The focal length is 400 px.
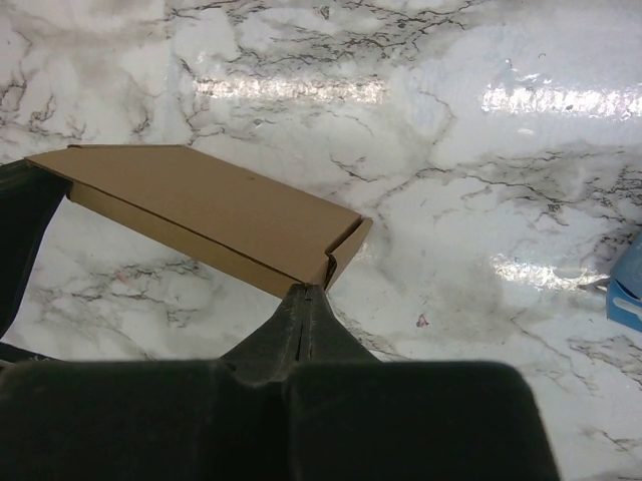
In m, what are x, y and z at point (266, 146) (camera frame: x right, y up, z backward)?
(-0.035, 0.058, -0.238)

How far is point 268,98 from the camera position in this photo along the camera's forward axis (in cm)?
23.0

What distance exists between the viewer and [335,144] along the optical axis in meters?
0.226

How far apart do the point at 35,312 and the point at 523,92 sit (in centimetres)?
39.4

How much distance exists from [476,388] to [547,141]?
0.661ft

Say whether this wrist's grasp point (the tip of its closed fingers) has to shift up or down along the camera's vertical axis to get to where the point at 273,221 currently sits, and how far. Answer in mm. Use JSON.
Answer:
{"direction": "up", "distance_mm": 29}

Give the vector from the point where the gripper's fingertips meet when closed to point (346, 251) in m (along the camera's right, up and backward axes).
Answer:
(0.017, 0.016, -0.039)

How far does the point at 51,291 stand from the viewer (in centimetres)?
31.9

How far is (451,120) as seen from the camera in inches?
8.11

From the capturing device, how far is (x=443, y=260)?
0.738ft

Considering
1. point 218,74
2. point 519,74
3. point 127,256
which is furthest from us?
point 127,256

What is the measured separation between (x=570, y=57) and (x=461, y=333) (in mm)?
154

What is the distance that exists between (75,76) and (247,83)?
5.01 inches

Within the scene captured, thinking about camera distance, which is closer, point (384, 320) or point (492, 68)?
point (492, 68)

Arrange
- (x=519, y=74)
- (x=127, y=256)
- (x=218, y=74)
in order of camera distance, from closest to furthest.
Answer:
(x=519, y=74), (x=218, y=74), (x=127, y=256)

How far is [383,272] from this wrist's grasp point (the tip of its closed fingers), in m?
0.097

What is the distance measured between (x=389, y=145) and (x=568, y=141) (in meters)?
0.088

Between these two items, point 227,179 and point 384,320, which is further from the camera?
point 384,320

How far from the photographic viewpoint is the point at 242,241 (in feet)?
0.523

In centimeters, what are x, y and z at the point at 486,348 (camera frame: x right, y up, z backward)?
(9.6, -6.2, -23.1)

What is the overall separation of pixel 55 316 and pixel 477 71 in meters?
0.359

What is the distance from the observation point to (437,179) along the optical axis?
8.47 inches

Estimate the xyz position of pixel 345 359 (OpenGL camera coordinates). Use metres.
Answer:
(0.004, -0.024, -0.080)

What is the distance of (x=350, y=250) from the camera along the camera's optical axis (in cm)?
19.5

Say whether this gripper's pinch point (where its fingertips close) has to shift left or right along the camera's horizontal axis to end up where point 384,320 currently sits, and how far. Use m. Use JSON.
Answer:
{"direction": "right", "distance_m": 0.044}

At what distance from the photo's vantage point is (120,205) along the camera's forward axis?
16.5 cm

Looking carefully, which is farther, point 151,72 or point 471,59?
point 151,72
